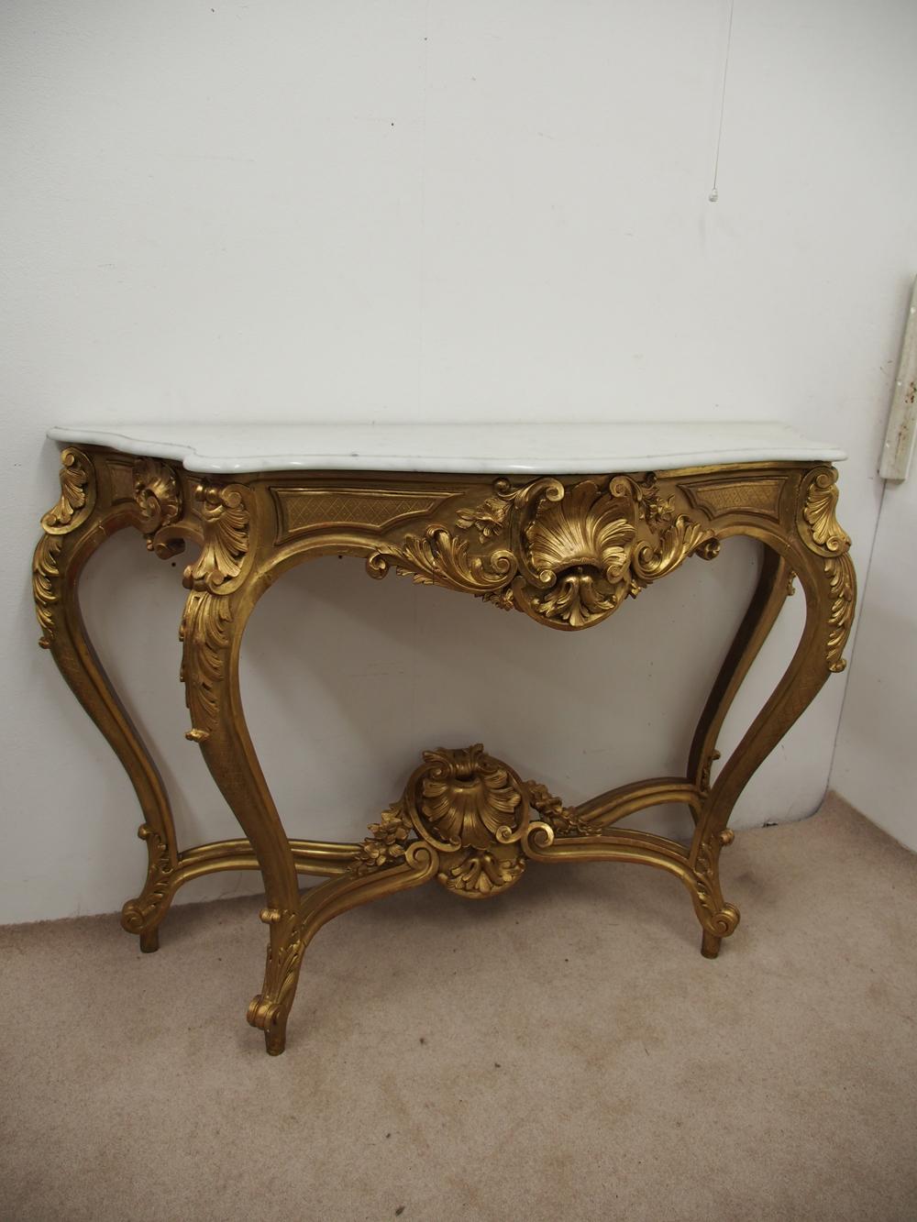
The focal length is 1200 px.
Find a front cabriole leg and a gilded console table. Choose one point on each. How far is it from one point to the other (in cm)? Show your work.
Front cabriole leg: pixel (226, 723), depth ~ 175.5 cm
Gilded console table: pixel (455, 540), depth ~ 173.7 cm
Difference across the image ~ 43.0 cm
Depth difference = 175.5 - 173.7 = 1.8 cm
Distance = sqrt(difference across the image**2 + depth difference**2) = sqrt(43.0**2 + 1.8**2) = 43.0 cm
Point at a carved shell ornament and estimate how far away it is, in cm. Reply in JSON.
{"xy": [553, 546], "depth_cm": 174.1}
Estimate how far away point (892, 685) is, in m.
2.55
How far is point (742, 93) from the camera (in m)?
2.15
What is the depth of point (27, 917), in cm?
221.0
